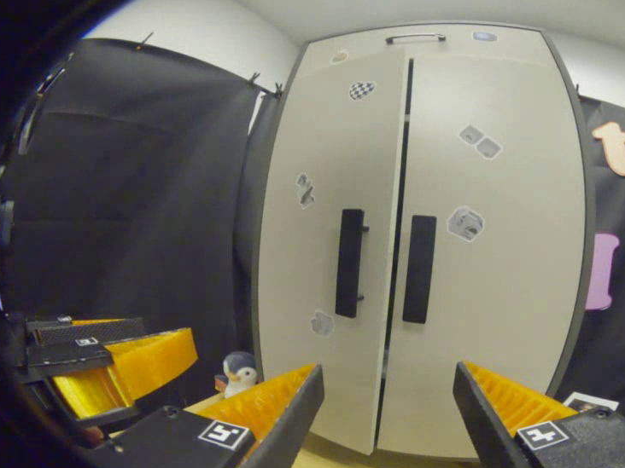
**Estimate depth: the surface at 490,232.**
Approx. 27 cm.

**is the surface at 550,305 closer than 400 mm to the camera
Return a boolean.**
True

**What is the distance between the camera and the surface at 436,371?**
Approx. 29 cm.

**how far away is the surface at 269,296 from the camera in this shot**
Approx. 44 cm.

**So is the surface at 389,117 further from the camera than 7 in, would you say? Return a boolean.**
True

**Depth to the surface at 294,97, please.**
Approx. 47 cm.

